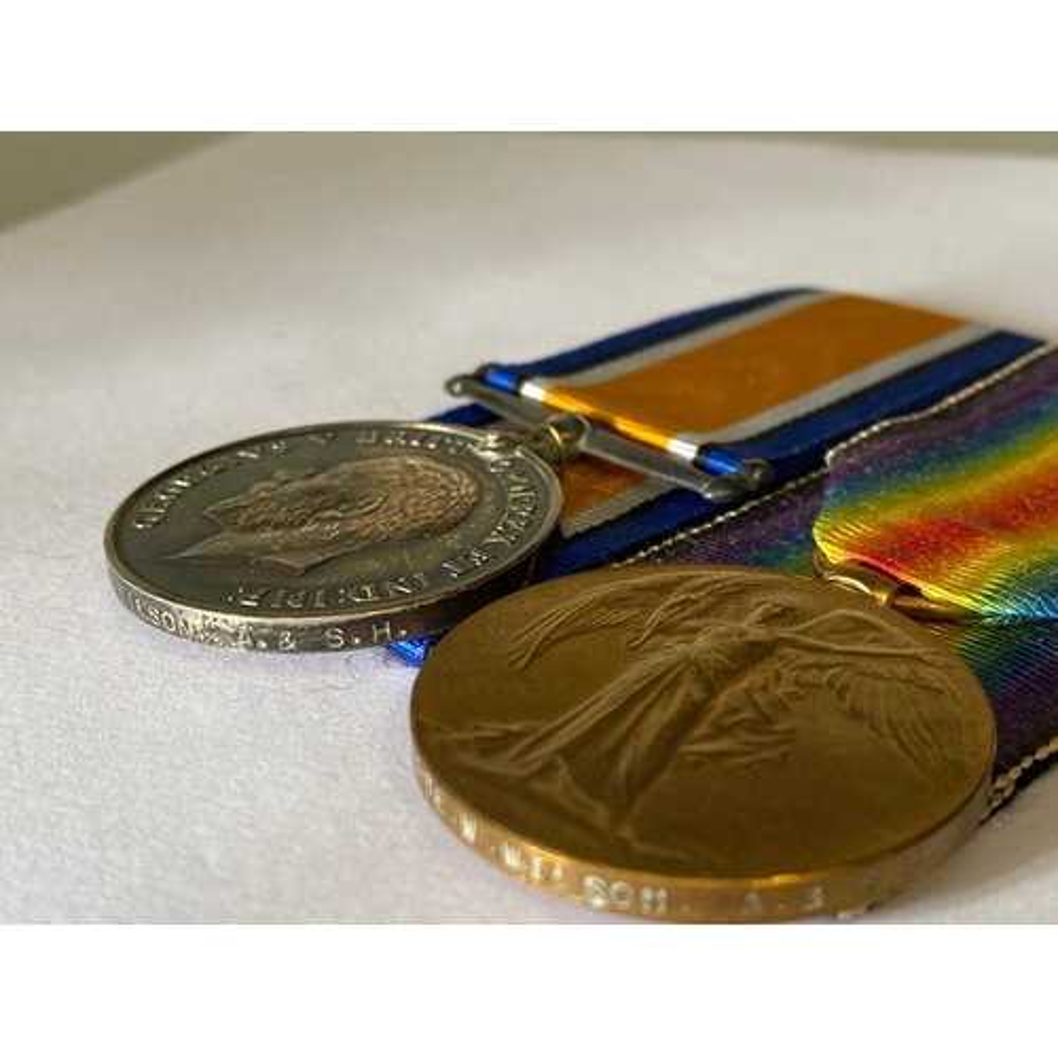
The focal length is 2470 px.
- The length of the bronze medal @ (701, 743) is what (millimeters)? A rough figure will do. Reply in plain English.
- It's about 36 millimetres long.
